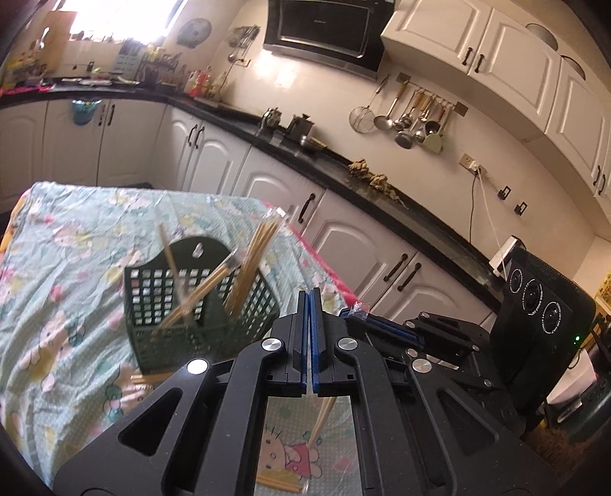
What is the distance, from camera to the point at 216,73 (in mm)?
1503

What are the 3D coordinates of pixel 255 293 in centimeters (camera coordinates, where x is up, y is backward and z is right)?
(-6.9, -30.9, -6.7)

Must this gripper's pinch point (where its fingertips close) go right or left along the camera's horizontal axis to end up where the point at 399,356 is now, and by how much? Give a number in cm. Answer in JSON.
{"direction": "right", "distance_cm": 5.3}

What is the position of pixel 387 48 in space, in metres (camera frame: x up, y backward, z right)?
(1.024, -0.863, 0.433)

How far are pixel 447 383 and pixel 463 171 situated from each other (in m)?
1.34

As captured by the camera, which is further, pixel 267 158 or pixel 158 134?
pixel 158 134

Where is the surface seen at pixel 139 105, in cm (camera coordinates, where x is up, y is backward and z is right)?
(82.2, -96.0, -99.0)

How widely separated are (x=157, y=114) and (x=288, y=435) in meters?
1.67

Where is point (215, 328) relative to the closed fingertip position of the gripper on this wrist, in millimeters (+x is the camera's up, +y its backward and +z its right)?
(-56, -96, -95)

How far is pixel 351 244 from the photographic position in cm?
84.0

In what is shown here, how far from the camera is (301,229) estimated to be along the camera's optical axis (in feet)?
3.01

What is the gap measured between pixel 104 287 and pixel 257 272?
253mm

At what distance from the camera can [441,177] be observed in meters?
1.09

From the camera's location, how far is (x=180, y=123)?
3.640ft

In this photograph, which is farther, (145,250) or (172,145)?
(172,145)

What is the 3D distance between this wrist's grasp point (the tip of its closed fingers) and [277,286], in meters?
0.36

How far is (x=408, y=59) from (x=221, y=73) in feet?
4.65

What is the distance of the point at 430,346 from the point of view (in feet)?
0.46

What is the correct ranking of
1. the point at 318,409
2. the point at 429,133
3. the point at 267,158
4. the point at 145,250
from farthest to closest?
the point at 429,133, the point at 267,158, the point at 145,250, the point at 318,409

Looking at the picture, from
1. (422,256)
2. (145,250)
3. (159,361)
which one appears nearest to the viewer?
(159,361)

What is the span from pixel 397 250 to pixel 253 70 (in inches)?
65.25

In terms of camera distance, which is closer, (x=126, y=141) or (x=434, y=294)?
(x=434, y=294)

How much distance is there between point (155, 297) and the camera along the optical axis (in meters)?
0.24

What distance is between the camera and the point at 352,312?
138mm

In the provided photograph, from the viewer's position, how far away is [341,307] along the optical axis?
50.9 centimetres

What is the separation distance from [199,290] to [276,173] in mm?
776

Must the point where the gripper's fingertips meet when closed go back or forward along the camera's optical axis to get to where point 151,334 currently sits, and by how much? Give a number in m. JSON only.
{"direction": "forward", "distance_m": 0.049}
